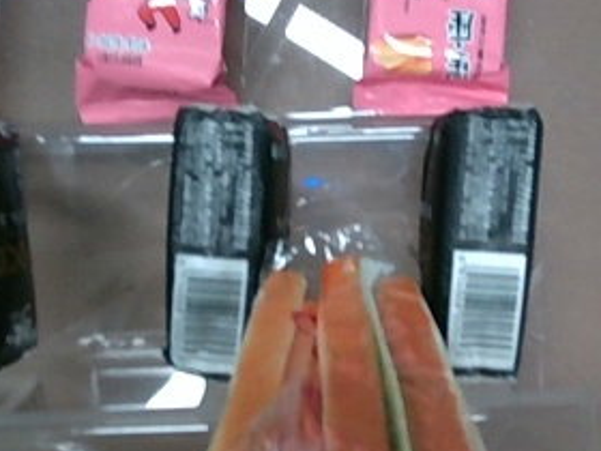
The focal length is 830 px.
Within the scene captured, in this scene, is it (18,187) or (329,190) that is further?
(329,190)

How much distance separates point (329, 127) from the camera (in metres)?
0.37

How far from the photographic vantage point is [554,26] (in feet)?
1.19

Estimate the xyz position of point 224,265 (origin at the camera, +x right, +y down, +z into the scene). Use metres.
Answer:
(-0.020, 0.011, 0.224)

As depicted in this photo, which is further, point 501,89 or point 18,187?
point 501,89

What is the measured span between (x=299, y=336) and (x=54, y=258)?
8.45 inches

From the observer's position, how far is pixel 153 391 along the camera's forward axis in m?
0.37

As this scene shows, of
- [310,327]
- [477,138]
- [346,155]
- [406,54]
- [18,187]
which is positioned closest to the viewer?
[310,327]

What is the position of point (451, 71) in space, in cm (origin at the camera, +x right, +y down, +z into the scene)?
(5.4, -5.5, 29.8)

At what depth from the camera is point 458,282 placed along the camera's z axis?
0.22 metres

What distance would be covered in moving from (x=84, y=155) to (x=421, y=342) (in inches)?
9.15

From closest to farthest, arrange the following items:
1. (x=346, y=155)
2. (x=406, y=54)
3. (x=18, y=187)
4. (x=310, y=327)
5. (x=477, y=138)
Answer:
(x=310, y=327)
(x=477, y=138)
(x=18, y=187)
(x=406, y=54)
(x=346, y=155)

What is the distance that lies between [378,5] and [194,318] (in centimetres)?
13.8

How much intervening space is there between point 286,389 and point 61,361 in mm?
233

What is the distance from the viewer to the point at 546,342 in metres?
0.37

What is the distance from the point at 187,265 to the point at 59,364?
0.579 feet

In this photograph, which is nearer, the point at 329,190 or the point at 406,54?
the point at 406,54

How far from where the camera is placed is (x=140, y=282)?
37.1 cm

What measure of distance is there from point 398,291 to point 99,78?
0.16m

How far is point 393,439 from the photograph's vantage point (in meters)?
0.15

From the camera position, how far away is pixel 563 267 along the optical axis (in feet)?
1.21

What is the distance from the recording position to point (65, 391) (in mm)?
375

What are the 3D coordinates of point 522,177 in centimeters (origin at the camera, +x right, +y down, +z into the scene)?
(5.9, -1.3, 21.9)
